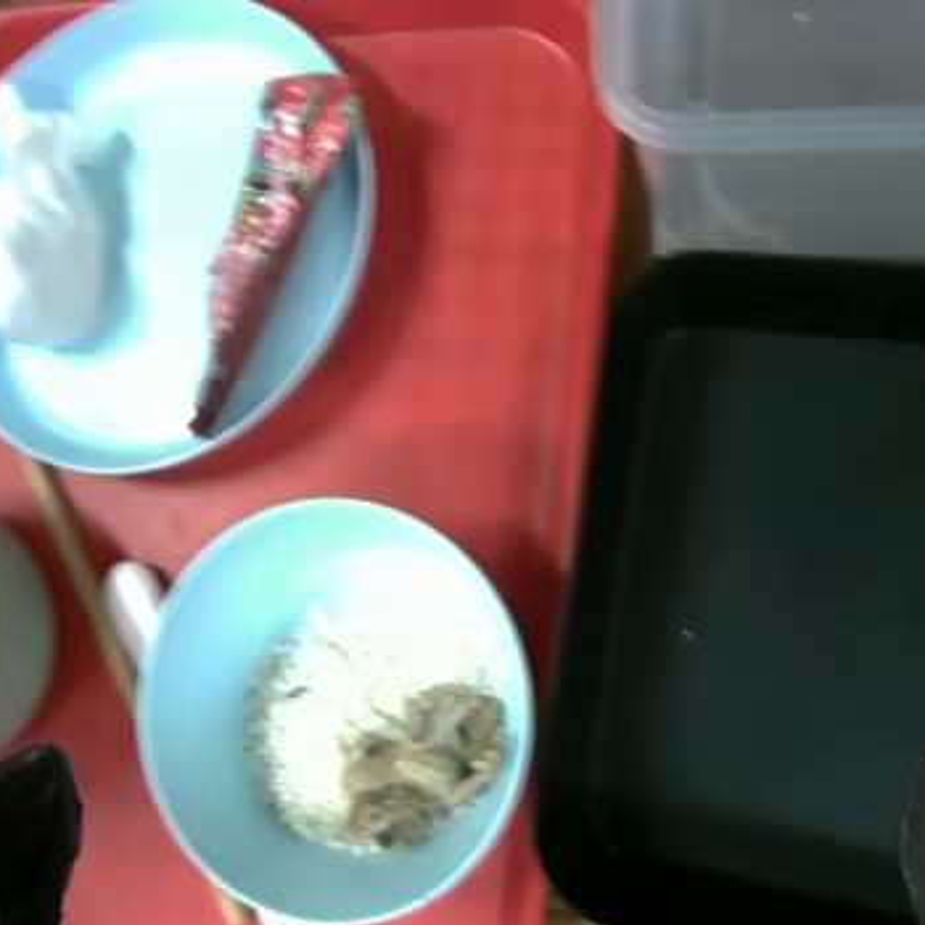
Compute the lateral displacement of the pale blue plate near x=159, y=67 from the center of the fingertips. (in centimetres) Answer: 13.0 centimeters to the left
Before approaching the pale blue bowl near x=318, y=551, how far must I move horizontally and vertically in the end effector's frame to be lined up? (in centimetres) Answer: 5.3 centimeters to the left, 6.0 centimeters down
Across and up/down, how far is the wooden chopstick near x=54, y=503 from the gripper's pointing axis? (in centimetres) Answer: 16.6 centimeters to the left, 7.4 centimeters down
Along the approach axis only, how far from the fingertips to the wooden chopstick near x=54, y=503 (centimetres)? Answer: 21.7 centimeters
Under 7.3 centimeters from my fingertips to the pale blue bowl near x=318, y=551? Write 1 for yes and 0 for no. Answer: 0
